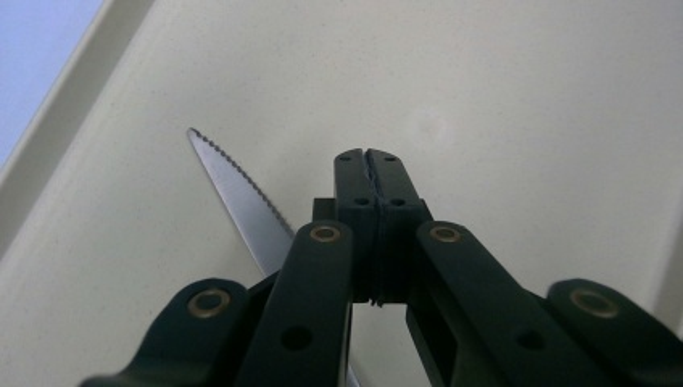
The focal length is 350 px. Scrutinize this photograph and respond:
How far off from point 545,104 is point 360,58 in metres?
0.09

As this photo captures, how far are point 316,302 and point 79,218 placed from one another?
123 mm

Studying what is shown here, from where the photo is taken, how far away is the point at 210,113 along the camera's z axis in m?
0.14

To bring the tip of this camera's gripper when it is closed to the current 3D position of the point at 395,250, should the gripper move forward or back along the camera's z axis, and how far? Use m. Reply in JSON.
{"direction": "back", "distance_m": 0.028}

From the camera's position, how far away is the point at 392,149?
0.495 ft

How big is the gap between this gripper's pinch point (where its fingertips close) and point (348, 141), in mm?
45

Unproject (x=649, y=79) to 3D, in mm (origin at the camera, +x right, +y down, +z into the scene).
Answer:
(151, -56, 170)

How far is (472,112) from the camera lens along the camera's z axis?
0.16 m

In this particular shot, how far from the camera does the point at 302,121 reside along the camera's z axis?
14.7 cm

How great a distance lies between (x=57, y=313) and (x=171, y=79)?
98 millimetres

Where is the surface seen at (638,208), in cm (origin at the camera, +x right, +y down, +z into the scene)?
(14.0, 0.7, 16.3)

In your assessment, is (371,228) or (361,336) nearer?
(371,228)

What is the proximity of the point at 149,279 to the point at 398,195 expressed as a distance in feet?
0.35

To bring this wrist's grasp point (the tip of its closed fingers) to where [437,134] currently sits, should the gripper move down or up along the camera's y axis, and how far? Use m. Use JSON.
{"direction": "up", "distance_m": 0.021}

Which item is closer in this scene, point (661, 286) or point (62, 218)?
point (62, 218)

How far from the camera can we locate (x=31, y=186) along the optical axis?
126mm

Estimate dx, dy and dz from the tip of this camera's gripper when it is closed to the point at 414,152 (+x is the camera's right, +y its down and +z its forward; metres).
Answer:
(0.027, -0.013, 0.044)

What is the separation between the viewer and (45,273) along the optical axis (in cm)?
12.9

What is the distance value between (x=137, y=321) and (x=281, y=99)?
0.10m

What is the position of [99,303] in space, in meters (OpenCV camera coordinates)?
(-0.092, 0.041, 0.131)

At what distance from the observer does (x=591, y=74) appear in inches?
6.54

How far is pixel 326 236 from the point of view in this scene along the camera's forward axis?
7.3cm

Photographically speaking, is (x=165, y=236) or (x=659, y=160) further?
(x=659, y=160)

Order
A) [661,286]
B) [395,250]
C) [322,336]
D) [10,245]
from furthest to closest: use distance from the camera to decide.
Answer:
[661,286], [10,245], [395,250], [322,336]

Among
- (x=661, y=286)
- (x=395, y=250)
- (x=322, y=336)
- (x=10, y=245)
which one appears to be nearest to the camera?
(x=322, y=336)

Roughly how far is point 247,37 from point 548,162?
145mm

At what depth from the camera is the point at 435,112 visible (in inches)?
6.10
